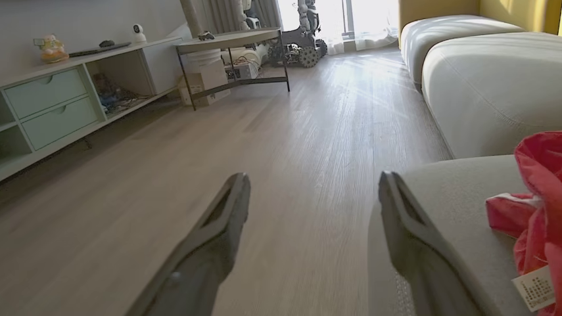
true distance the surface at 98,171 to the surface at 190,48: 0.98 metres
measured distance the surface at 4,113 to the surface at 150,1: 1.86 metres
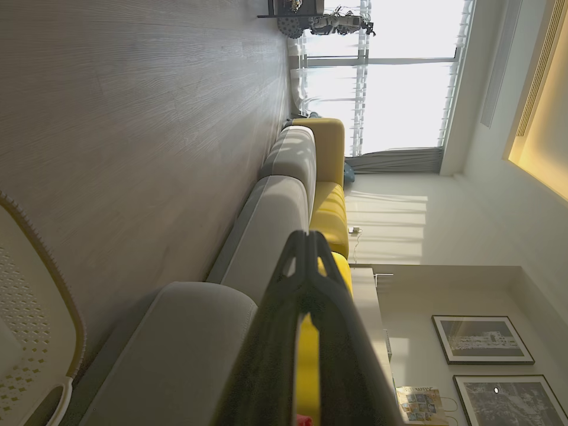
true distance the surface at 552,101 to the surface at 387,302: 2.61 metres
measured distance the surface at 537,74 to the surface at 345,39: 2.13 metres
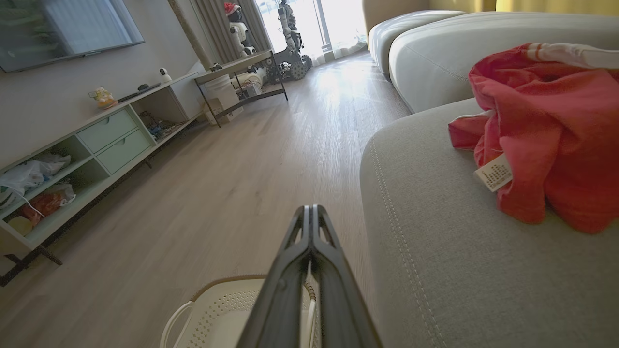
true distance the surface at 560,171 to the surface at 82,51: 2.67 metres
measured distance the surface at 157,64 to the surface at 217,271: 2.53 metres
